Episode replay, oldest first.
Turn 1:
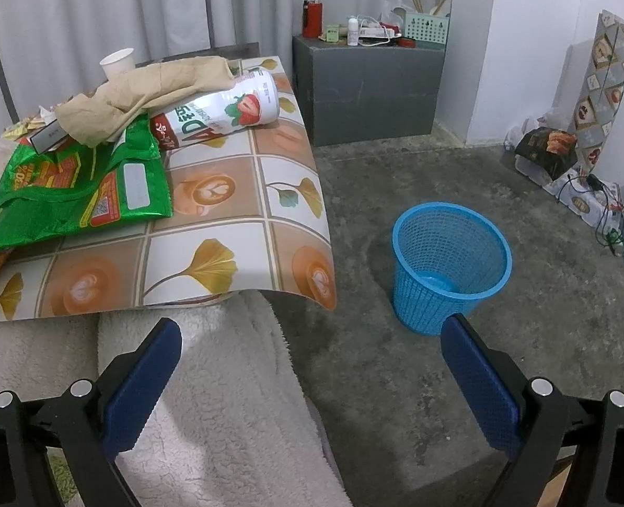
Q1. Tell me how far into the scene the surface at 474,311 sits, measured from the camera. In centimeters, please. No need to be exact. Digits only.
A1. 72

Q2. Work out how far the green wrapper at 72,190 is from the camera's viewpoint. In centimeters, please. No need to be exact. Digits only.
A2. 26

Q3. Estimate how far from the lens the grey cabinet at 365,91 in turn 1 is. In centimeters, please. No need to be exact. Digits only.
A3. 107

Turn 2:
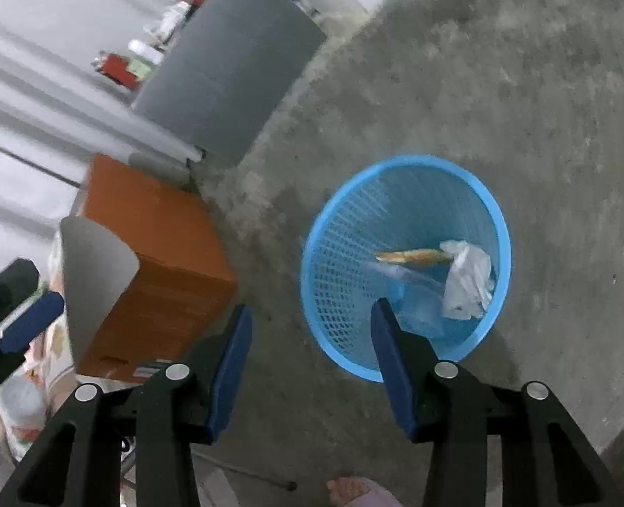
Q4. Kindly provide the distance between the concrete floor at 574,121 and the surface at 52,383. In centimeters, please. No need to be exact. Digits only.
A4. 83

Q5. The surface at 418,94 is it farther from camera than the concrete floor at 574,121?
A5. Yep

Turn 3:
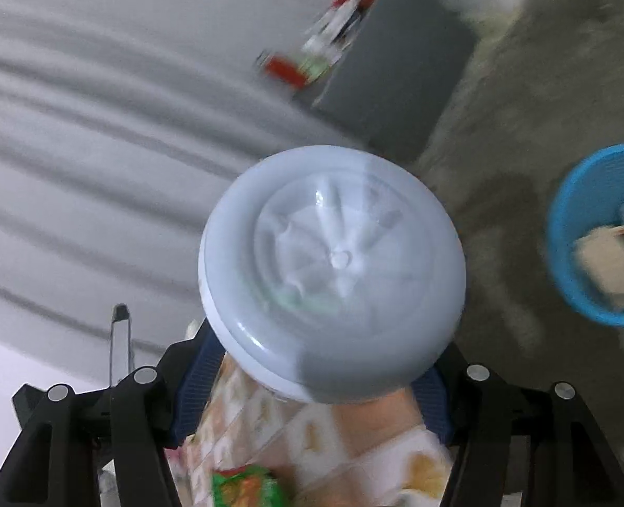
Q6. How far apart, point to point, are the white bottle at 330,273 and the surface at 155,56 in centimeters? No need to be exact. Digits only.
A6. 113

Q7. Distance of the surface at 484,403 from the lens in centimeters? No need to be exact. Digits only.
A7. 7

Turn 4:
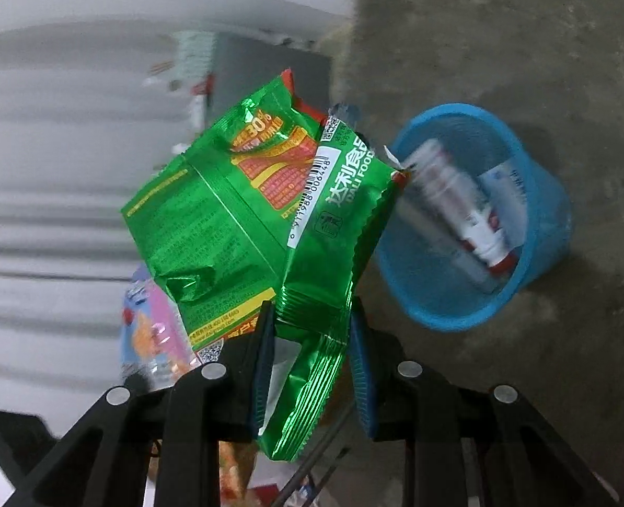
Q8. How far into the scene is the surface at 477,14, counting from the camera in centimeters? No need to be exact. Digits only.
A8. 43

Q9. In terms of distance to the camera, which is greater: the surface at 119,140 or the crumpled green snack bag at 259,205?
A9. surface at 119,140

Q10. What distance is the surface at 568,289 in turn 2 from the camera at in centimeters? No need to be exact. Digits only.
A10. 35

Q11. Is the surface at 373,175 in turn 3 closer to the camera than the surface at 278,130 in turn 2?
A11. Yep

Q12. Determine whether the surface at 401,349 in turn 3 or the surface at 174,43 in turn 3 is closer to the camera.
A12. surface at 401,349 in turn 3

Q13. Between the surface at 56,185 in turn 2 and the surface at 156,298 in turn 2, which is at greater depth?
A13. surface at 56,185 in turn 2

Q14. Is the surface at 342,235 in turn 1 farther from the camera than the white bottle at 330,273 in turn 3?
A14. Yep

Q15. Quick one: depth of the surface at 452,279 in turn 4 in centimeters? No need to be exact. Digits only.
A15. 40

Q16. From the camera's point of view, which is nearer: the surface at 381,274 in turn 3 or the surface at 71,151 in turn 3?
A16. surface at 381,274 in turn 3

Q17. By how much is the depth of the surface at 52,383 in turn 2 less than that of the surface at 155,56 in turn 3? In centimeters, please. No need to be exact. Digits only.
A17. 59

